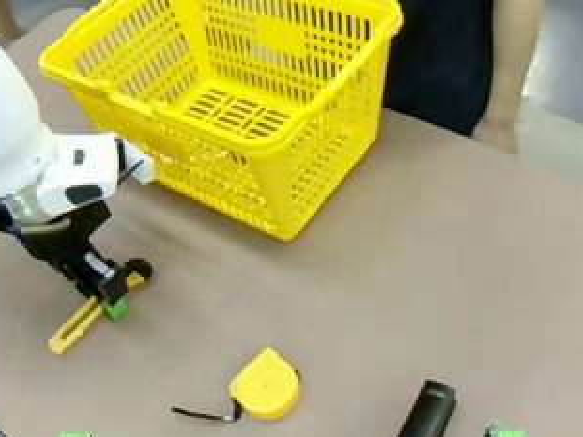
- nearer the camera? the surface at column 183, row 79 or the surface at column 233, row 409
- It's the surface at column 233, row 409.
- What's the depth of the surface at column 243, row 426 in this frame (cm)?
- 64.0 cm or so.
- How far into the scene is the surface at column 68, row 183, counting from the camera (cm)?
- Around 57.6 cm.
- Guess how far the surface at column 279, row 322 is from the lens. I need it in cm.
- Roughly 70.7 cm.
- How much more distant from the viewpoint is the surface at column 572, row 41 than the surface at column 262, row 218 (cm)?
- 162.4 cm farther.
